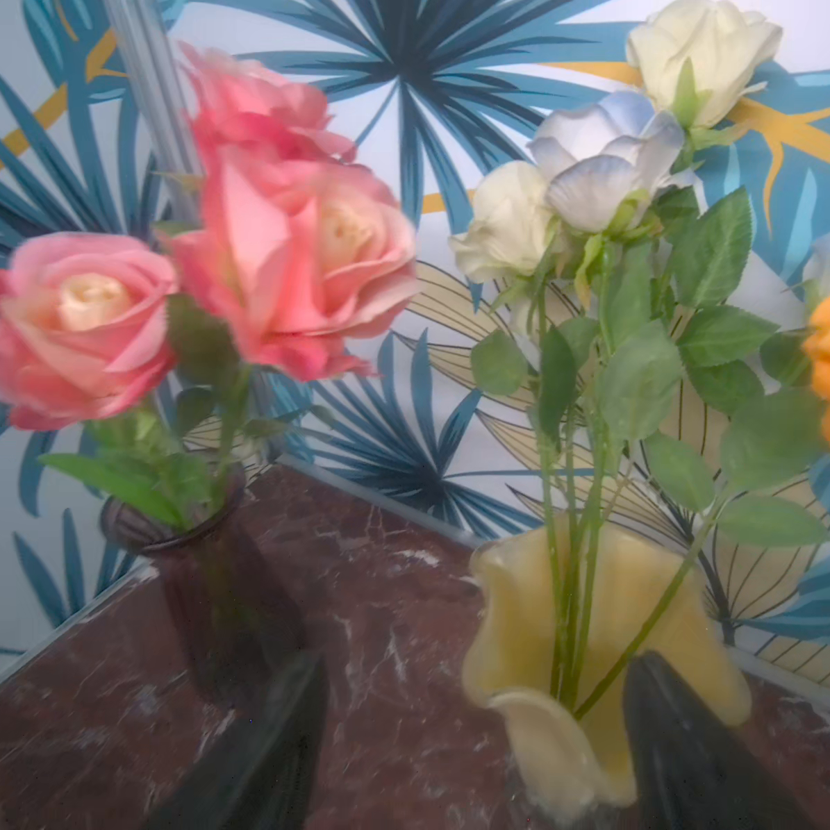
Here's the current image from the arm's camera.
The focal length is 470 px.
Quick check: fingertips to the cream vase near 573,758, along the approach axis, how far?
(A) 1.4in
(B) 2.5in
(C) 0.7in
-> B
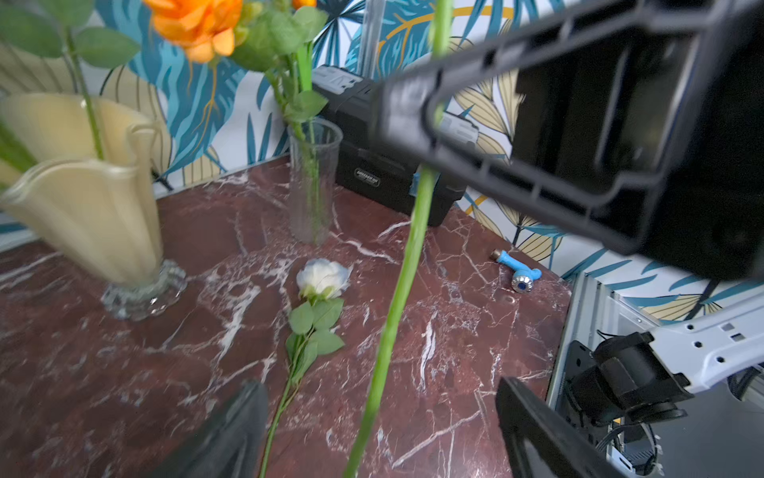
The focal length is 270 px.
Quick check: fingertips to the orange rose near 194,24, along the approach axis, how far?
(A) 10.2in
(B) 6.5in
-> B
